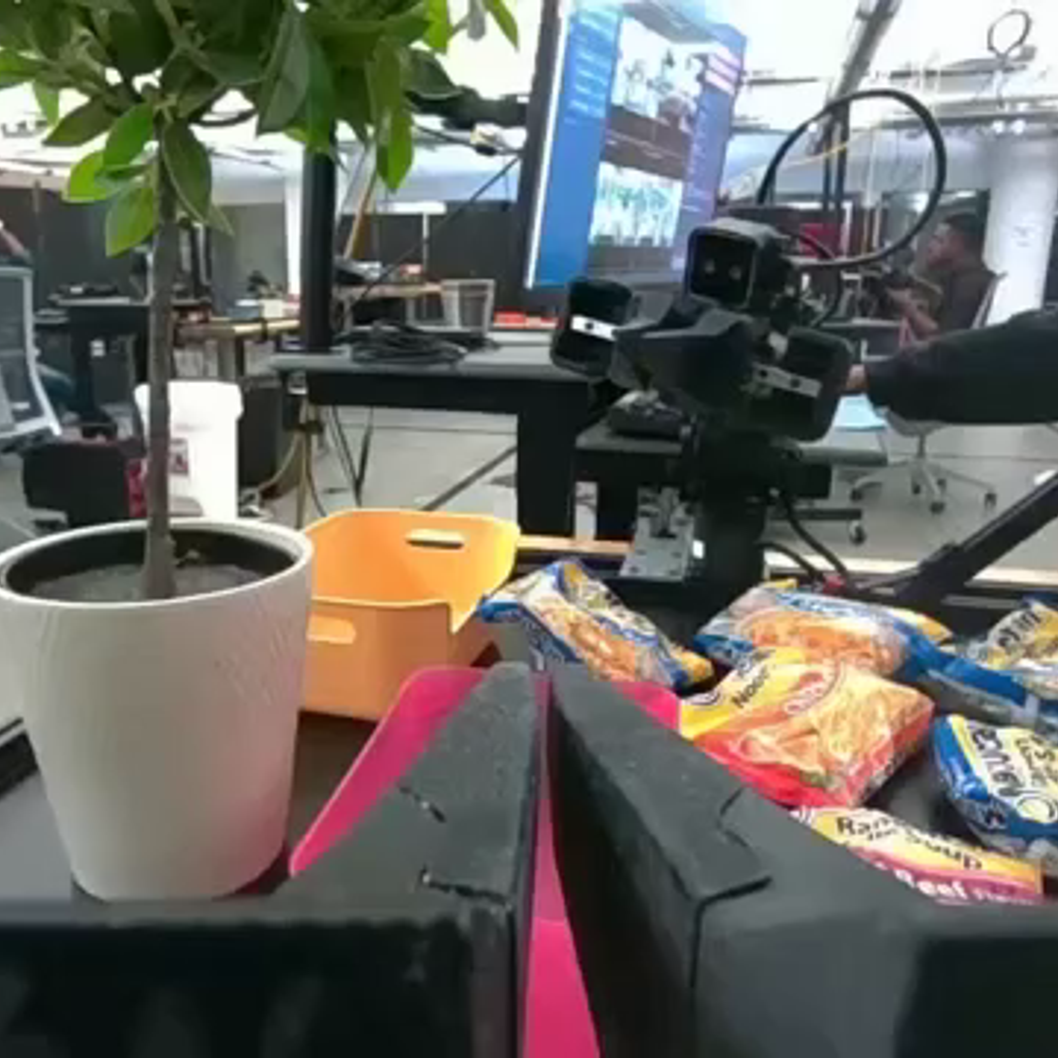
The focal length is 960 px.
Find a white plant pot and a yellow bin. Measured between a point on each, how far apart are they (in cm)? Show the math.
White plant pot: pixel (157, 680), depth ≈ 35.4 cm
Yellow bin: pixel (409, 562), depth ≈ 73.0 cm
Difference in the image plane ≈ 8.4 cm
Depth difference = 73.0 − 35.4 = 37.6 cm
Distance = √(difference in the image plane² + depth difference²) = √(8.4² + 37.6²) = 38.5 cm
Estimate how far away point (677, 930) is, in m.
0.06
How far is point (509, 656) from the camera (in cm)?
65.0
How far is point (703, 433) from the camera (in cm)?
71.3
